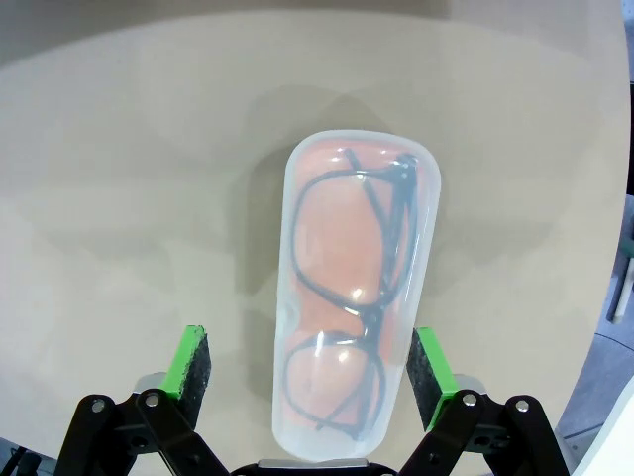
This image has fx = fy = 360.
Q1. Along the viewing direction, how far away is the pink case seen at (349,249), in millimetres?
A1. It's 157 mm away.

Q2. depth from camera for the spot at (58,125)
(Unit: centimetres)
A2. Looks like 14.3 cm.

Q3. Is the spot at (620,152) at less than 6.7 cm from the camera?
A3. No

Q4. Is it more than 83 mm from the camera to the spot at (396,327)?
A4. Yes

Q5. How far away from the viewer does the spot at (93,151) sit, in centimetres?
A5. Roughly 14.8 cm.

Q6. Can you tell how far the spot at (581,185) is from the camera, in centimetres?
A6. Approximately 15.8 cm.

